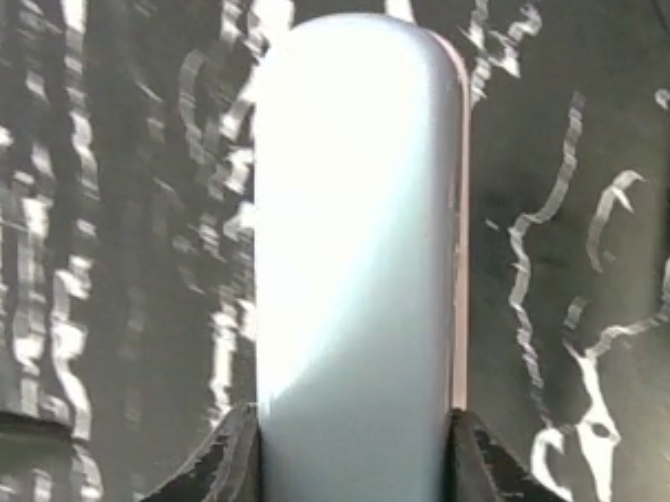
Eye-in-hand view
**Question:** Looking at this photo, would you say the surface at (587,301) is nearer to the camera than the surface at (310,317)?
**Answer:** no

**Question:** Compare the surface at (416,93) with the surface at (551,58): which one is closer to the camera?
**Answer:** surface at (416,93)

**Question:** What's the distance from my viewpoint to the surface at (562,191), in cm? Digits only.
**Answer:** 23.5

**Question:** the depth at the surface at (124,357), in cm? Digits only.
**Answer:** 39.8

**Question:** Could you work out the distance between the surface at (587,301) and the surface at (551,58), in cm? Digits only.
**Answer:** 6.6

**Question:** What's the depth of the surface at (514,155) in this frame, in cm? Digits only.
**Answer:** 24.4

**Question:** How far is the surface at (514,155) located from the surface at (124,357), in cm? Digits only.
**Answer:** 22.5

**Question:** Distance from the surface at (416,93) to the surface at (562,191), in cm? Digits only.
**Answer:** 12.8

